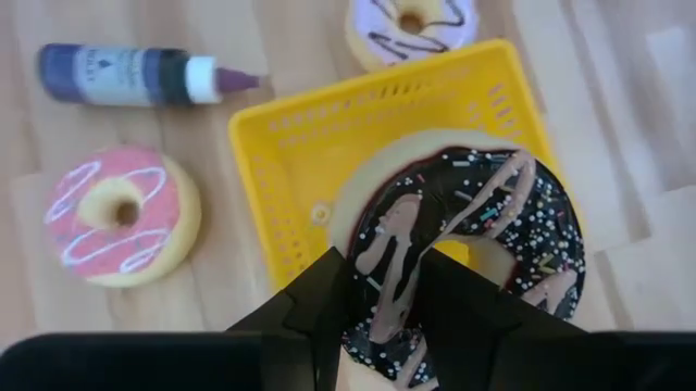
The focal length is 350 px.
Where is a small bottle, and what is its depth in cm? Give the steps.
Location: (129, 75)
Edges: (147, 106), (149, 48)
Apparent span = √((149 - 147)² + (106 - 48)²) = 58 px
Physical span ≈ 3.3 cm
Depth = focal length · physical span / apparent span = 350 · 3.3 / 58 = 19.9 cm
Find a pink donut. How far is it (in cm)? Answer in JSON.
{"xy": [120, 217], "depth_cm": 20.4}
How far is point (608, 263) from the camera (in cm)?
23.5
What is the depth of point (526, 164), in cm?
9.5
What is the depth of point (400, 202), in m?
0.089
